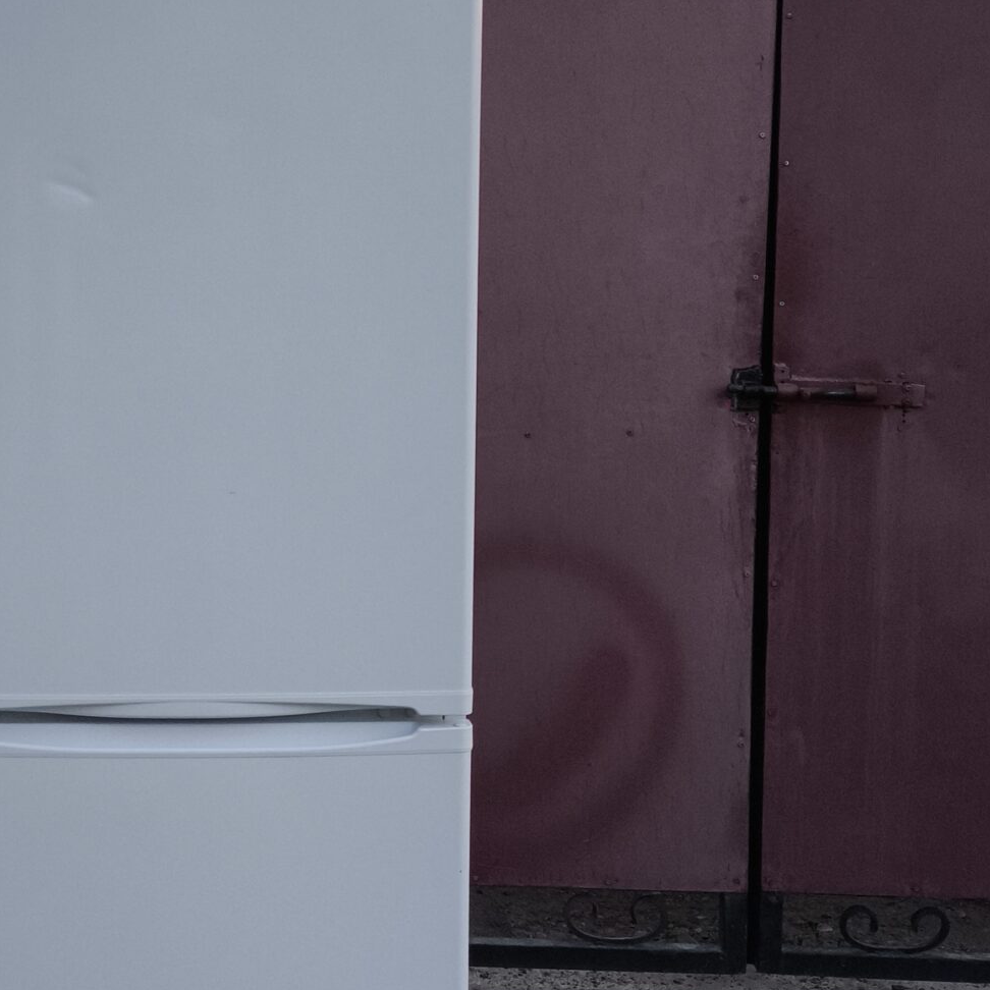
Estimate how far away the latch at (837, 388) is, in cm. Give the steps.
Endpoints: (724, 389), (926, 388)
Physical size ≈ 34.5 cm
Size in the image = √((926 - 724)² + (389 - 388)²) = 202 px
Focal length ≈ 1880 px
Depth = focal length × physical size / size in the image = 1880 × 34.5 / 202 = 321.1 cm
